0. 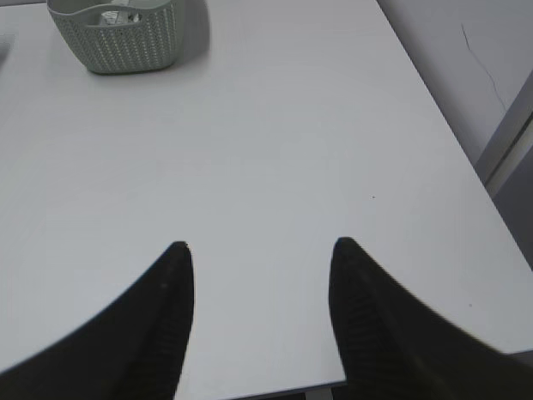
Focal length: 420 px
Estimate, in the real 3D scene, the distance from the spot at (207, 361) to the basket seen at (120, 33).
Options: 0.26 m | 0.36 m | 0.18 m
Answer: 0.36 m
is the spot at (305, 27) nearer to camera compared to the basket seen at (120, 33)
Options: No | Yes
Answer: No
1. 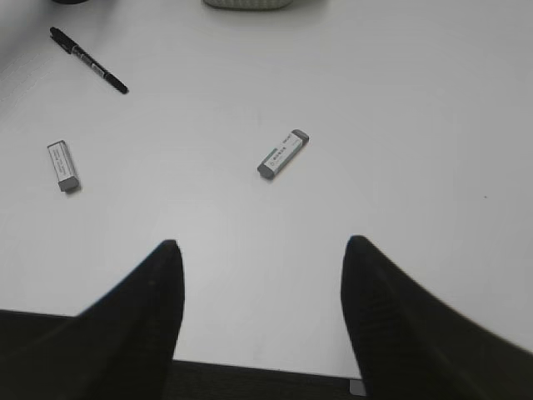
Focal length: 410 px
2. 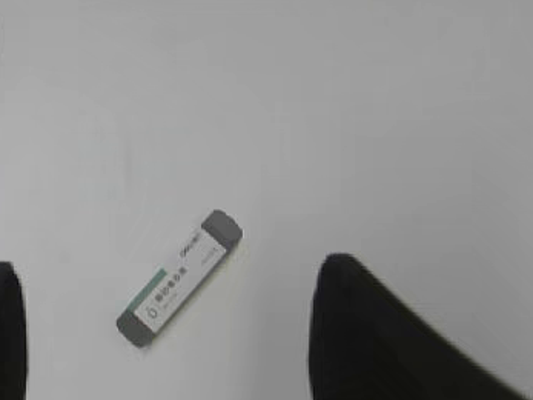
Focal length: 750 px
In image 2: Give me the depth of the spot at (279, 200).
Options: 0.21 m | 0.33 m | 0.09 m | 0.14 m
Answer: 0.33 m
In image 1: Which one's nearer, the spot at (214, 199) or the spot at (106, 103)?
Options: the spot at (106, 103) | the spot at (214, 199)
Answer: the spot at (214, 199)
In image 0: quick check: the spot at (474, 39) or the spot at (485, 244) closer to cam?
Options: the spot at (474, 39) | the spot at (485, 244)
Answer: the spot at (485, 244)
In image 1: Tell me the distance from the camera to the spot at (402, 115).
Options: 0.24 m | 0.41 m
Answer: 0.41 m
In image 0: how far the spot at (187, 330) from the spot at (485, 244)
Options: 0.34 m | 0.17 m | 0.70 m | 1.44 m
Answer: 0.34 m
